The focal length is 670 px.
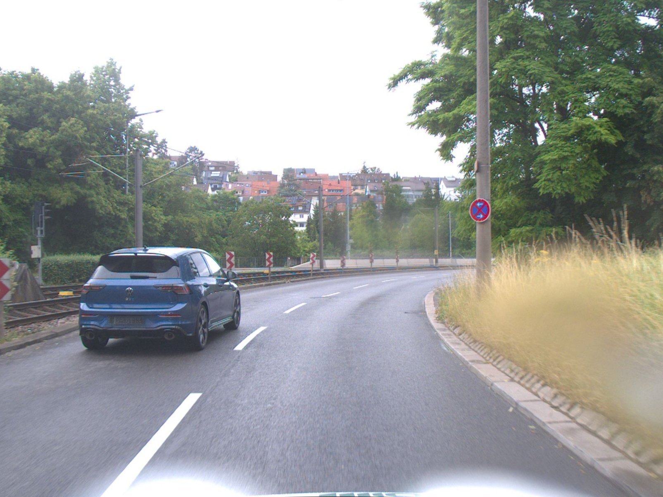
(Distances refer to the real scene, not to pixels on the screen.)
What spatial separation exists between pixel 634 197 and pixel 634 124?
2.41 metres

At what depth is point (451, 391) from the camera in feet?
23.8

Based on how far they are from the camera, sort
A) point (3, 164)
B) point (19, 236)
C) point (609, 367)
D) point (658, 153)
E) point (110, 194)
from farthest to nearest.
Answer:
point (110, 194), point (19, 236), point (3, 164), point (658, 153), point (609, 367)

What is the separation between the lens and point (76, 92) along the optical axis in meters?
46.9

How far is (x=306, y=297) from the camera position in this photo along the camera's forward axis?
20723mm

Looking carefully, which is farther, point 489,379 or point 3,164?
point 3,164

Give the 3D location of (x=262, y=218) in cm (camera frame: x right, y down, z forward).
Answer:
(-720, -305, 7023)

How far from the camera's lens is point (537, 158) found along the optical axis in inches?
1058

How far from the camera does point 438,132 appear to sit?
26012mm

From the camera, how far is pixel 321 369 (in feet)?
27.3

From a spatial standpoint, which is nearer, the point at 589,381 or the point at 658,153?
the point at 589,381

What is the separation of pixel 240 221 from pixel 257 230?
1.85m

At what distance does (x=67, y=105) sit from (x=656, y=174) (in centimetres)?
3799

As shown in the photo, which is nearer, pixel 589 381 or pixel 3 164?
pixel 589 381

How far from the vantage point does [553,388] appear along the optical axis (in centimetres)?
660

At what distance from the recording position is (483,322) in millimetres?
10294

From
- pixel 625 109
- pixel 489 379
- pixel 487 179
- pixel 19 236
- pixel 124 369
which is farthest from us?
pixel 19 236

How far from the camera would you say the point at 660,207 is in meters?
22.4

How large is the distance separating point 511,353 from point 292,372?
2685mm

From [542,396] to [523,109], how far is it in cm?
1968

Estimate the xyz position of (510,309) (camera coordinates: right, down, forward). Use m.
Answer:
(2.37, 0.77, 8.86)

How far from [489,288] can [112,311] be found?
635 centimetres

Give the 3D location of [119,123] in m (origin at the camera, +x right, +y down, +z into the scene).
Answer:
(-15.51, -8.71, 49.08)
